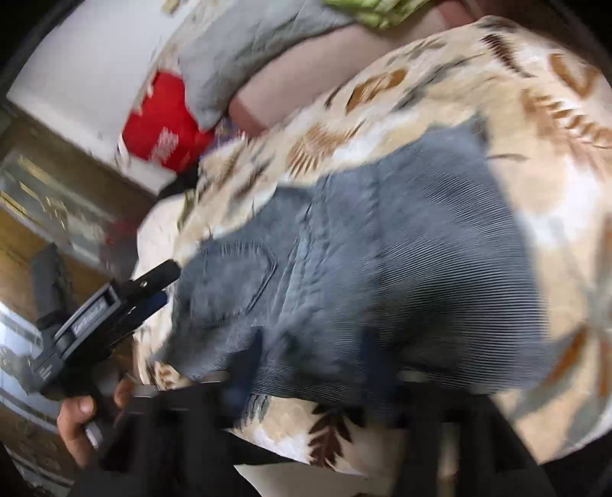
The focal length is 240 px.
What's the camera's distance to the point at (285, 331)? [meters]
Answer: Relative to the camera, the point at (285, 331) sits at a depth of 0.18 meters.
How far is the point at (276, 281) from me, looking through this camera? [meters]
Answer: The estimated depth of the point at (276, 281) from the camera is 0.22 meters.
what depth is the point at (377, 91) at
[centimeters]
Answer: From the viewpoint of this photo, the point at (377, 91) is 29 centimeters away.
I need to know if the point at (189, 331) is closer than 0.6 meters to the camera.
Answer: yes
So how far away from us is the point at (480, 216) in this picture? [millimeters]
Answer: The point at (480, 216) sits 114 millimeters from the camera.
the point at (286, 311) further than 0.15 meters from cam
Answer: yes
